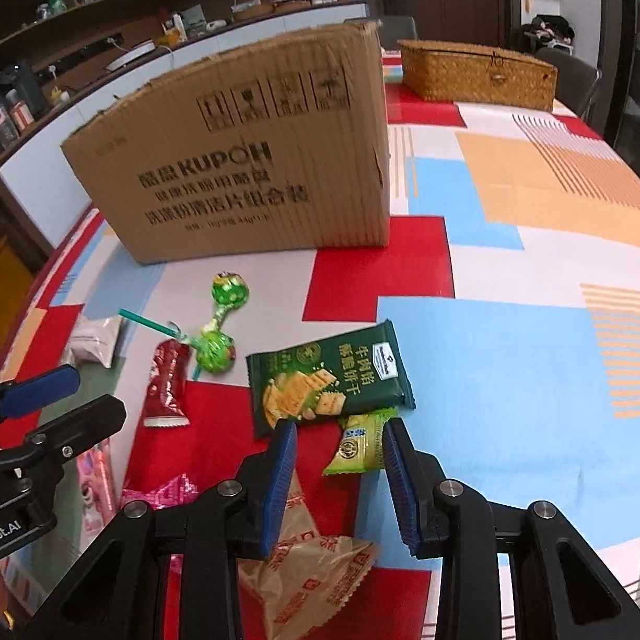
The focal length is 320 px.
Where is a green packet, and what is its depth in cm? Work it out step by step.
Location: (350, 373)
Edge pixels: (250, 392), (402, 363)
Size in pixels = √((402 - 250)² + (392 - 363)²) = 155 px
Real size ≈ 8.5 cm
Distance = focal length · real size / size in pixels = 320 · 8.5 / 155 = 17.5 cm
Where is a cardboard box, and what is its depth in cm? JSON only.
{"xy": [254, 147], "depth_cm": 15.4}
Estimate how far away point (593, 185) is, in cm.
24.0
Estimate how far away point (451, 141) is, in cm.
29.9
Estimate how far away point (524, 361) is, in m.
0.163
